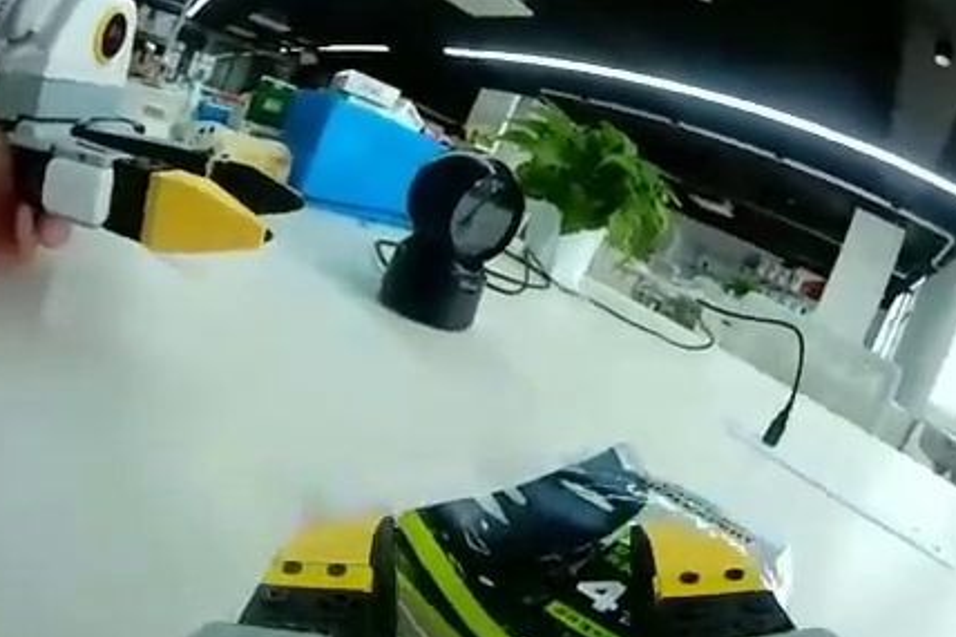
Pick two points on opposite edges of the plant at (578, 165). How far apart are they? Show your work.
True span ≈ 32.9 cm
Opposite edges: (533, 115), (652, 249)
Span in pixels = sqrt((652 - 533)^2 + (249 - 115)^2) = 179 px
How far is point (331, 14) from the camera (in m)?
4.915
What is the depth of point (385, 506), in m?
0.154
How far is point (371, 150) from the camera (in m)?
0.596
